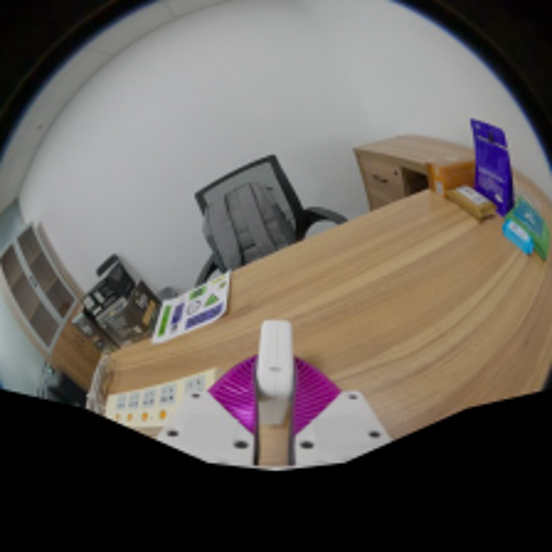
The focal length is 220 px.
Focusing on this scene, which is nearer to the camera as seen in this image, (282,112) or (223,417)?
(223,417)

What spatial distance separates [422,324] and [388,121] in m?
1.521

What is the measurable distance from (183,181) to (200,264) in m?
0.659

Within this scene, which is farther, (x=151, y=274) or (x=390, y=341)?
(x=151, y=274)

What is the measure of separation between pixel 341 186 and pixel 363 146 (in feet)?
1.660

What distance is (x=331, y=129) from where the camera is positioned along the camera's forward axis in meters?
1.197

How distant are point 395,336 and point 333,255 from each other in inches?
7.31

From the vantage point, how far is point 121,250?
1442 millimetres

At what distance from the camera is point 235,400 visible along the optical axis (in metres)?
0.095

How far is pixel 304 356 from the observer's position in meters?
0.237

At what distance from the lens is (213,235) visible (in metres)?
0.817

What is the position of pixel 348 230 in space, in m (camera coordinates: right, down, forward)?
(0.139, -0.086, 0.392)

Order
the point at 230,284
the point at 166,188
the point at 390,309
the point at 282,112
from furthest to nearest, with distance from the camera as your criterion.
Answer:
the point at 166,188 > the point at 282,112 > the point at 230,284 > the point at 390,309

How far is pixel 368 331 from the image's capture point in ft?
0.735

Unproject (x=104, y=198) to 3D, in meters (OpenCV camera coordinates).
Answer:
(-1.342, -0.601, 1.185)

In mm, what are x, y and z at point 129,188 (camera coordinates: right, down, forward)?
(-1076, -635, 1205)

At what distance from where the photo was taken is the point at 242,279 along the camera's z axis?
41.7cm

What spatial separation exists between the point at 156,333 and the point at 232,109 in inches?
53.48

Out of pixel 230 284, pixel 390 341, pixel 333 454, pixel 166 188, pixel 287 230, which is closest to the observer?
pixel 333 454

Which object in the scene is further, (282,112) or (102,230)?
(102,230)

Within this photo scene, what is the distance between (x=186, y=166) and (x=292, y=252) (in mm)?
1229

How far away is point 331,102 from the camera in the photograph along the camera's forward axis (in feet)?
3.537

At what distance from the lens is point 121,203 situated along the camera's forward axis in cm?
124.7
